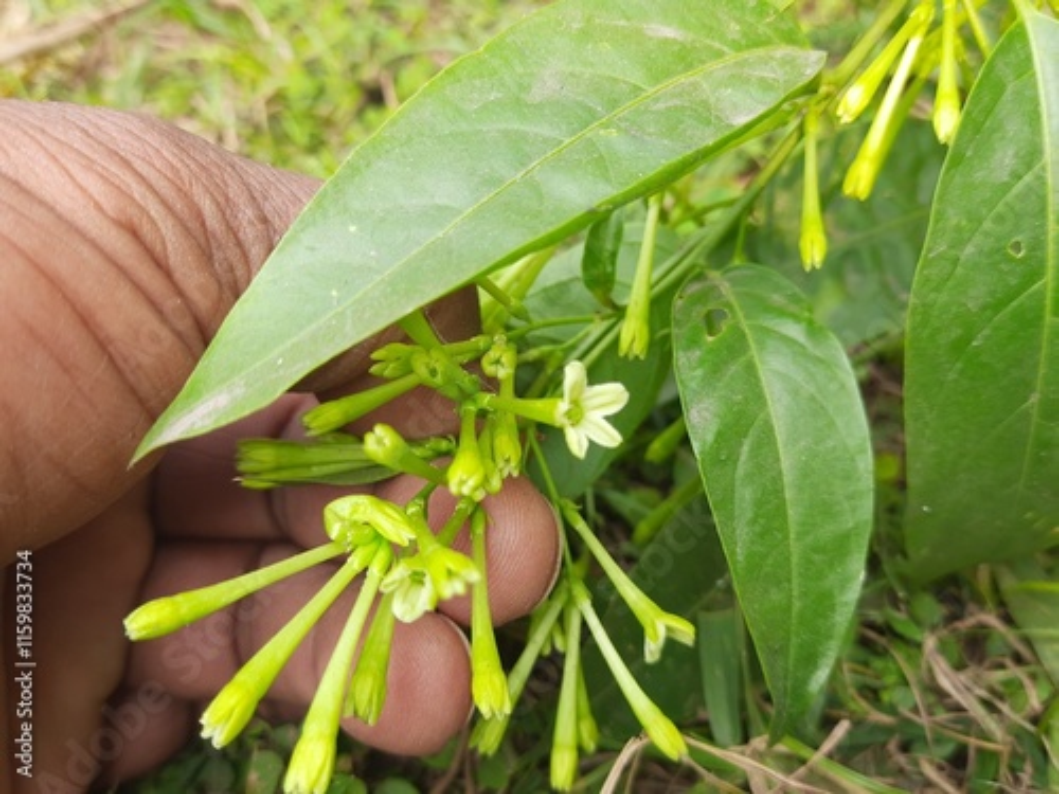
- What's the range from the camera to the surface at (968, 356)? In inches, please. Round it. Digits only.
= 7
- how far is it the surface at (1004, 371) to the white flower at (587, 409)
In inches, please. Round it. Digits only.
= 2
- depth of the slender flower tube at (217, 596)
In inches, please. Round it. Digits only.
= 6
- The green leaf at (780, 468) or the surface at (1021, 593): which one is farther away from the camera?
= surface at (1021, 593)
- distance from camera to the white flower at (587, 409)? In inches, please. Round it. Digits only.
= 7
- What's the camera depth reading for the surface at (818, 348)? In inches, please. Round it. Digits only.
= 7
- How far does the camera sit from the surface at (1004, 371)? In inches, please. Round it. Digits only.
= 7
